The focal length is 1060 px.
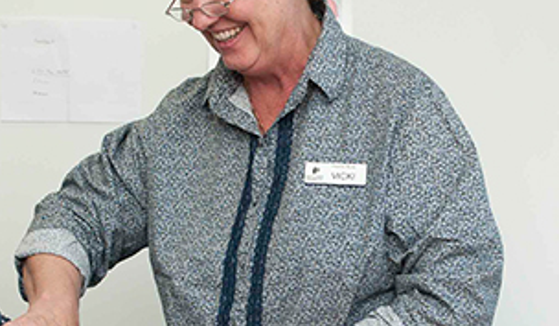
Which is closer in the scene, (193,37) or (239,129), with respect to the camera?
(239,129)

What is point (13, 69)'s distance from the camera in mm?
2701

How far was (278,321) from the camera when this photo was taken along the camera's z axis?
156cm

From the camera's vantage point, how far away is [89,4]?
274 cm

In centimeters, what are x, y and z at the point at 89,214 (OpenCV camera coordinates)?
(-32, 9, 176)

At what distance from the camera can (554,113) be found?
294 cm

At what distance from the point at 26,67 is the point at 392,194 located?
1.44 meters

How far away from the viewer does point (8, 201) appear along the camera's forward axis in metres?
2.70

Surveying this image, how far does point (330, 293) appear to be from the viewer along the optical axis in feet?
5.08

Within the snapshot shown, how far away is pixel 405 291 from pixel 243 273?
24 centimetres

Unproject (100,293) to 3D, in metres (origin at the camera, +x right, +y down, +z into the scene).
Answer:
(-0.47, 0.34, 2.75)

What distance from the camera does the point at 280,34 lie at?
1631 mm

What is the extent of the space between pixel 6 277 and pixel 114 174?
3.45 feet

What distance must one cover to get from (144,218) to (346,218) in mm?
411

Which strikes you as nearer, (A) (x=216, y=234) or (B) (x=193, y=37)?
(A) (x=216, y=234)

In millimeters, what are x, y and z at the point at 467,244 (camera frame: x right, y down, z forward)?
(259, 113, 1507)

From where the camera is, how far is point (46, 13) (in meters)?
2.72

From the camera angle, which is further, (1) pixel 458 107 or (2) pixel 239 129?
(1) pixel 458 107

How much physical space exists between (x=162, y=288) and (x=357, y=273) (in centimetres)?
33

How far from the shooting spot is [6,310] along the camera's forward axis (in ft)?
8.90

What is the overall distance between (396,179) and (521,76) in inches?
58.5
